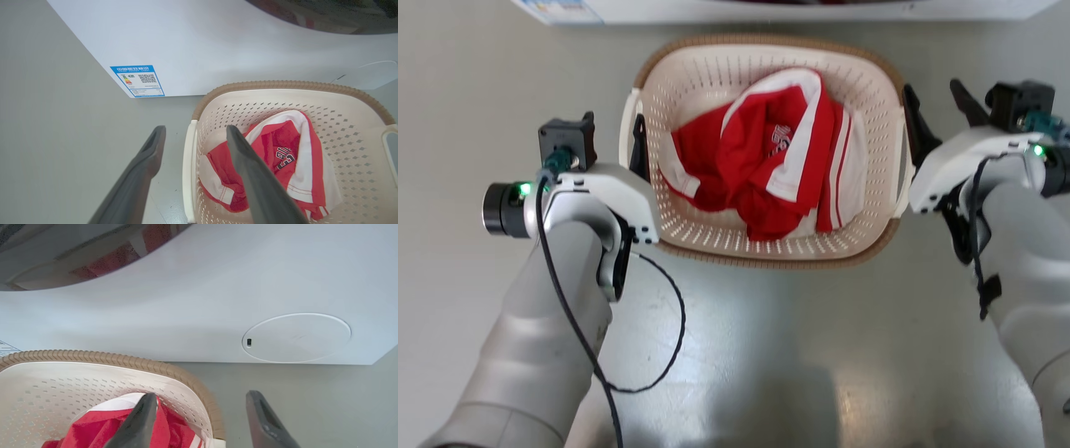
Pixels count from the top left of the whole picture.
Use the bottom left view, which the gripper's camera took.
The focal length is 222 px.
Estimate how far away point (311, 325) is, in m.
0.189
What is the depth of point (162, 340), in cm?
25.0
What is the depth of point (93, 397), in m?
0.250
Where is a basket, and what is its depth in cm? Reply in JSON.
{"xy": [89, 356], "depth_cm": 20.8}
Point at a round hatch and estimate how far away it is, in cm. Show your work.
Position in the image: (296, 337)
Edge pixels: (243, 338), (350, 338)
Size in the image = 350 - 243 = 107 px
Real size: about 9.7 cm
Depth = focal length * real size / size in the image = 222 * 9.7 / 107 = 20.1 cm
